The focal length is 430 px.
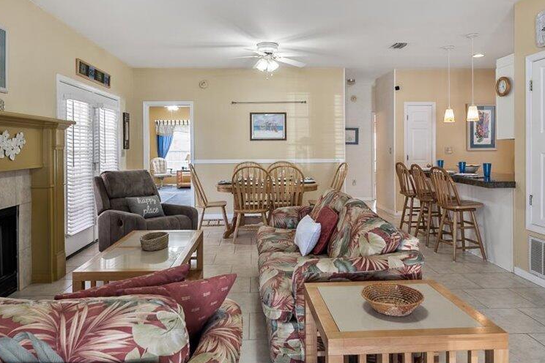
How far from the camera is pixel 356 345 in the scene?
4.74 feet

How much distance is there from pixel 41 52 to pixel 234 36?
81.9 inches

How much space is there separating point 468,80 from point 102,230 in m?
6.40

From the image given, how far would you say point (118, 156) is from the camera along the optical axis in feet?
21.0

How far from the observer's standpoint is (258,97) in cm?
721

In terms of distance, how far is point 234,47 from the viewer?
5.62 m

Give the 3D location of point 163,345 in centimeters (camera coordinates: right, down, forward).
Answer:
(-23, 35, 91)

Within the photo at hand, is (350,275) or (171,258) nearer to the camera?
(350,275)

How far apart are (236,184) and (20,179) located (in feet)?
8.55

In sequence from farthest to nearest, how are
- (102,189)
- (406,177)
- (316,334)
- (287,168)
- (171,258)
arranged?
(287,168), (406,177), (102,189), (171,258), (316,334)

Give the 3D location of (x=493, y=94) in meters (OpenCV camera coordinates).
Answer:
(3.85, -1.52, 7.47)

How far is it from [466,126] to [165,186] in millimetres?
7832

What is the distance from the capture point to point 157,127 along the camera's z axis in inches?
496

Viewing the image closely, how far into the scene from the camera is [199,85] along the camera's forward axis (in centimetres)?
715

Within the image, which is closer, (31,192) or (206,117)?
(31,192)

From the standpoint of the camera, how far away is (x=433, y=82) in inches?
293

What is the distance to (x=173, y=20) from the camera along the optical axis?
448 centimetres

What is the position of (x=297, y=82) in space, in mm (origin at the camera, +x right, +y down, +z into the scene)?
(413, -1687, 7217)

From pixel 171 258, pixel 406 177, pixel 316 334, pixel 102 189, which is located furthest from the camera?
pixel 406 177

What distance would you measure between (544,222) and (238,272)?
108 inches

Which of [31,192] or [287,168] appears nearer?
[31,192]

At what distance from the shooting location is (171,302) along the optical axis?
39.5 inches

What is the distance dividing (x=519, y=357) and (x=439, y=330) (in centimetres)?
133
